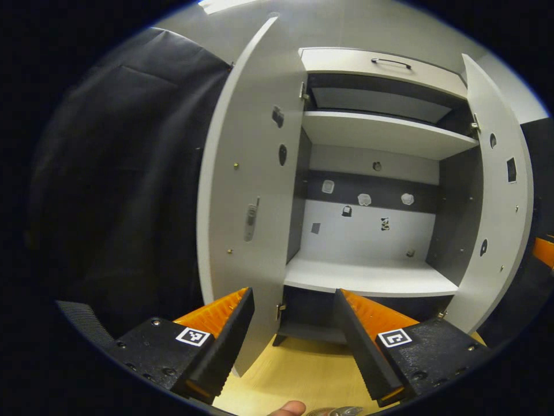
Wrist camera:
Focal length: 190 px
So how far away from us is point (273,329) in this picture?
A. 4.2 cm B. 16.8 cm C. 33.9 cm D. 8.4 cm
C
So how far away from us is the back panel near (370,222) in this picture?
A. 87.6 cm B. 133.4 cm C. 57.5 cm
C
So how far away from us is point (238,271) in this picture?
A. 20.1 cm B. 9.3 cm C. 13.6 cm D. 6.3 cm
A
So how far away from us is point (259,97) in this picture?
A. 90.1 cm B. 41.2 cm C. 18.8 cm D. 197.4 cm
C
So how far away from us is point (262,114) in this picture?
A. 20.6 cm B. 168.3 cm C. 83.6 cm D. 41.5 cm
A
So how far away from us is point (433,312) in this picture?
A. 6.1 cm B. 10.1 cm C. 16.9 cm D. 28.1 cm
D
